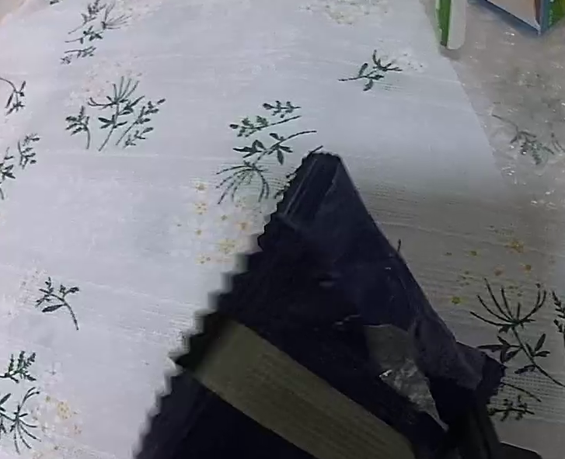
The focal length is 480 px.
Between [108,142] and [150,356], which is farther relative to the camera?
[108,142]

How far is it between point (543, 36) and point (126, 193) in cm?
17.5

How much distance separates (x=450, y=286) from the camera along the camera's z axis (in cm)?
13.2

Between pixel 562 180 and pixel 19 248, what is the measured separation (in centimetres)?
20.0

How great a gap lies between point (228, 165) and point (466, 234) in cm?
8.2

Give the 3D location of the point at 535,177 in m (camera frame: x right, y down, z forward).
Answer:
(0.082, -0.019, 0.142)

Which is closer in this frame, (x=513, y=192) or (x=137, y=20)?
(x=513, y=192)

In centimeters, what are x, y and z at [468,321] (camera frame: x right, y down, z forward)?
(5.2, 2.6, 12.6)

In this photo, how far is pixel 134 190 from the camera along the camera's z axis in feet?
0.551

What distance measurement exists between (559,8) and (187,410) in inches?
7.73

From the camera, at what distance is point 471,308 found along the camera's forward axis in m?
0.128

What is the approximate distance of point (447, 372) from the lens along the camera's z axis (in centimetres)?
9.6

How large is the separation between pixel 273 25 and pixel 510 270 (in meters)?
0.139

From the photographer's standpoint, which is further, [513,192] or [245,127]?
[245,127]

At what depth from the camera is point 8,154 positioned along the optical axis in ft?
0.635

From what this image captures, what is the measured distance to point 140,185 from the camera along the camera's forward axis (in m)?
0.168

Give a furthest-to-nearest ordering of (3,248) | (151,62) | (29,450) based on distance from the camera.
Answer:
1. (151,62)
2. (3,248)
3. (29,450)

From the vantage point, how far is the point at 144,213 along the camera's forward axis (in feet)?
0.533

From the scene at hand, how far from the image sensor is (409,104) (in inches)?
6.40

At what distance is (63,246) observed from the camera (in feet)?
0.541

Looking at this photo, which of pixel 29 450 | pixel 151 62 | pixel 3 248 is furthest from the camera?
pixel 151 62

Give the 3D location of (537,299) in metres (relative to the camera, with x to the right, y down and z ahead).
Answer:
(0.074, 0.019, 0.125)

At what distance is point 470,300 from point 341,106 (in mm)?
82
